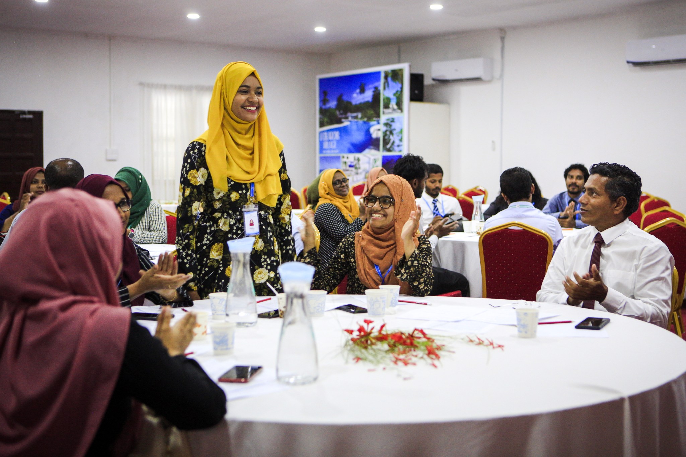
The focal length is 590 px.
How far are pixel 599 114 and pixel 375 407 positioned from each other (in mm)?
7800

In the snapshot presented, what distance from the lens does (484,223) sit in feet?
15.5

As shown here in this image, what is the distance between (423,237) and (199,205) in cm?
100

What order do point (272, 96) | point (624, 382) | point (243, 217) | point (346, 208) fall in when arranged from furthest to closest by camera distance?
point (272, 96) → point (346, 208) → point (243, 217) → point (624, 382)

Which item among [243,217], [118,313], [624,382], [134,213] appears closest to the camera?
[118,313]

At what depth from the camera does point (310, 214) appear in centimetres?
242

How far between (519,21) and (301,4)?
10.2 feet

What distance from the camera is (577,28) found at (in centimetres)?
808

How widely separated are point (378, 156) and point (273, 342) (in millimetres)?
8071

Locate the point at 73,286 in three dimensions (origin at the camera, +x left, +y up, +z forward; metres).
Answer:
(0.51, -0.11, 1.12)

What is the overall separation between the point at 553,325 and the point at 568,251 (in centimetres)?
83

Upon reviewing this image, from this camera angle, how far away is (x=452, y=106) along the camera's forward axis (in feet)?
31.5

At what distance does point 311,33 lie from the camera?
9.16 metres

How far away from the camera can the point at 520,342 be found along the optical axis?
1694 mm

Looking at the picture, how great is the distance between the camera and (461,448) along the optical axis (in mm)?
1168

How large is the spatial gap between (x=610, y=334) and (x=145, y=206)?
2.95 m

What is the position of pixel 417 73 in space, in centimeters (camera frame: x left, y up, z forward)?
(-120, 250, 950)

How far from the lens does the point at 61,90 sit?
9078 mm

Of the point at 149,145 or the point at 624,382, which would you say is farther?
the point at 149,145

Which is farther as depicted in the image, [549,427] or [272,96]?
[272,96]

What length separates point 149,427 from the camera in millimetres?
1257

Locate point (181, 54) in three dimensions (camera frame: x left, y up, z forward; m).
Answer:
(2.73, 2.93, 9.91)

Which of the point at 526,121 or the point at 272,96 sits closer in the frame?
the point at 526,121
